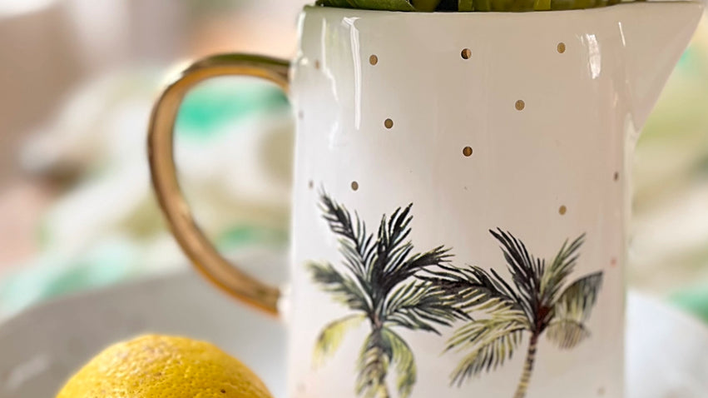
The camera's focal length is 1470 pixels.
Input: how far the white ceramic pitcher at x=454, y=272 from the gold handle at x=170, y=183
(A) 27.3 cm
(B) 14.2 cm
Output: B
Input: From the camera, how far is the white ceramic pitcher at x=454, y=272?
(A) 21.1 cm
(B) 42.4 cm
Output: B
